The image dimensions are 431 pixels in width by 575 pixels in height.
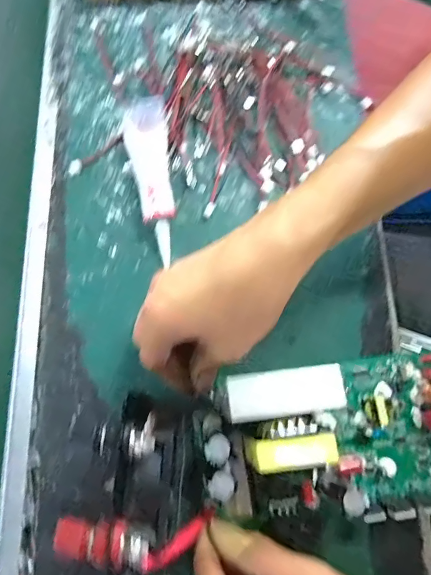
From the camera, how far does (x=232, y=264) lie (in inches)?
8.69

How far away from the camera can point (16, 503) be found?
280 millimetres

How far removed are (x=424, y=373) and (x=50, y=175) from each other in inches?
12.79

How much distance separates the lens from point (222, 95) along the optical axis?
1.169ft

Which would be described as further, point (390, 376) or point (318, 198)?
point (390, 376)

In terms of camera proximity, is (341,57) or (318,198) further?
(341,57)

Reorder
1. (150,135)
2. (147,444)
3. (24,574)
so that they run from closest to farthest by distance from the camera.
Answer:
(147,444), (24,574), (150,135)

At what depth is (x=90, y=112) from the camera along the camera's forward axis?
1.140 ft

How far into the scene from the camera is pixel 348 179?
0.228 m

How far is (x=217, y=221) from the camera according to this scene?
0.336m

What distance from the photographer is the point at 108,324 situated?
0.306 metres

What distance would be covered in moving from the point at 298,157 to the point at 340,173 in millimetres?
129

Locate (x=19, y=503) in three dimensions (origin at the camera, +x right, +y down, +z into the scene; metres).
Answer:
(-0.136, 0.146, 0.281)

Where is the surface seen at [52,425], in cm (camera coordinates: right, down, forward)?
(-11.7, 9.6, 29.1)

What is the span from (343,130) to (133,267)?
21.7cm

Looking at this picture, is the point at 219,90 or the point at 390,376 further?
the point at 219,90

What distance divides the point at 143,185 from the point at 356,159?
0.162m

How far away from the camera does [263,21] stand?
1.264 ft

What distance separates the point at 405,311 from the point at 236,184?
303mm

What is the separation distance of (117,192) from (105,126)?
6.7cm

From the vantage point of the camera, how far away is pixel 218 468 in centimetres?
25.8

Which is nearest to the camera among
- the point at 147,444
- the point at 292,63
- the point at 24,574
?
the point at 147,444

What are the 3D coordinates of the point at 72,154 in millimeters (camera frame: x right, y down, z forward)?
(-125, -117, 339)
